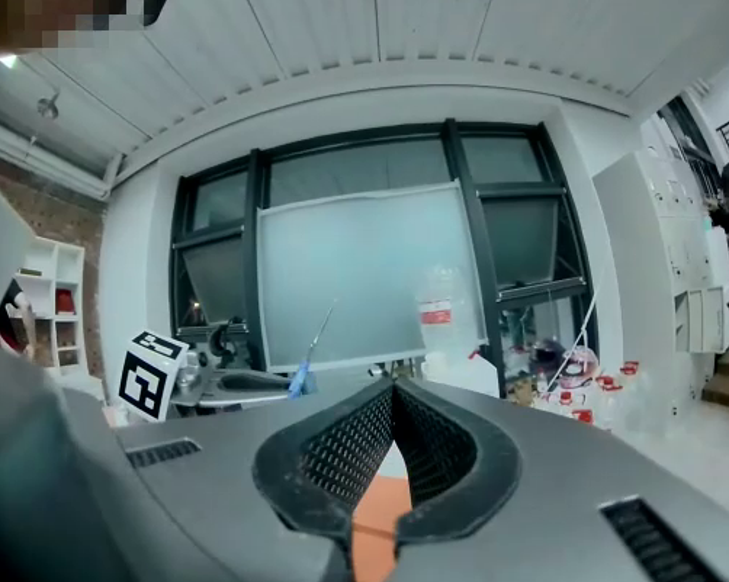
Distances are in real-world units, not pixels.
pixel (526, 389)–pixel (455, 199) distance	1.41 m.
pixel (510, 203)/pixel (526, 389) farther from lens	Pixel (510, 203).
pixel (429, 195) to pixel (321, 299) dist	1.08 m.
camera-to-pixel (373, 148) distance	1.61 m.
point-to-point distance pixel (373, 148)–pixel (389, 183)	0.36 m.
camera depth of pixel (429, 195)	1.47 m.
